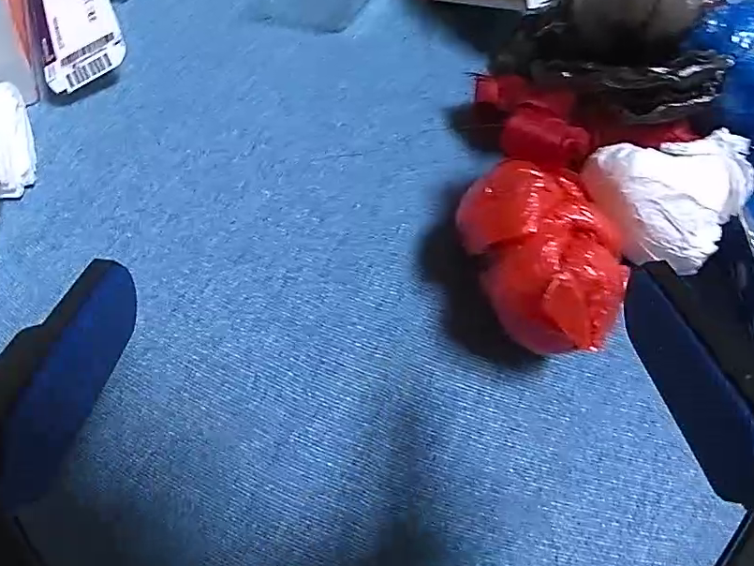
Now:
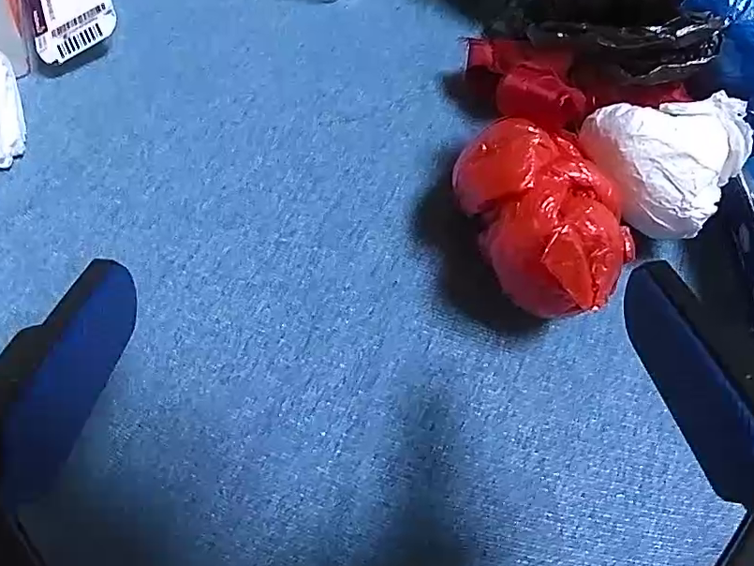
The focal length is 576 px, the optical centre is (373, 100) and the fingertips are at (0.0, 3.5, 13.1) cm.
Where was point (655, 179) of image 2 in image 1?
[655, 220]
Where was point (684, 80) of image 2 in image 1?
[686, 117]
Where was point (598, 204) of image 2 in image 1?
[598, 247]
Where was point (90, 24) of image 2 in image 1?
[99, 54]
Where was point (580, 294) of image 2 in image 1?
[578, 336]
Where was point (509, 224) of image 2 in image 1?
[511, 268]
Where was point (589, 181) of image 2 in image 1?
[591, 223]
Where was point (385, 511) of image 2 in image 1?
[387, 537]
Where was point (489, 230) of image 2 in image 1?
[491, 271]
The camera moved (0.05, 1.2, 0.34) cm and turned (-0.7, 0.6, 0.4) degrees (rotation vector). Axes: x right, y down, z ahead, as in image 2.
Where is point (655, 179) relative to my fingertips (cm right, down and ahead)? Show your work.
In image 1: (655, 220)
Lens distortion: too large to triangulate
Estimated depth ≈ 17.9 cm
Right of the camera ≈ 9.6 cm
Down from the camera ≈ 2.7 cm
From the fingertips = (right, down, depth) − fingertips = (9.6, 2.7, 17.9) − (0.0, 3.5, 13.1) = (9.6, -0.8, 4.8) cm
Between the fingers? no
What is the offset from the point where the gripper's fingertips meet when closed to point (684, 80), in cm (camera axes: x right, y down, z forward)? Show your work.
In image 1: (686, 117)
Lens distortion: too large to triangulate
Estimated depth ≈ 21.7 cm
Right of the camera ≈ 13.1 cm
Down from the camera ≈ -0.8 cm
From the fingertips = (right, down, depth) − fingertips = (13.1, -0.8, 21.7) − (0.0, 3.5, 13.1) = (13.1, -4.3, 8.6) cm
Between the fingers? no
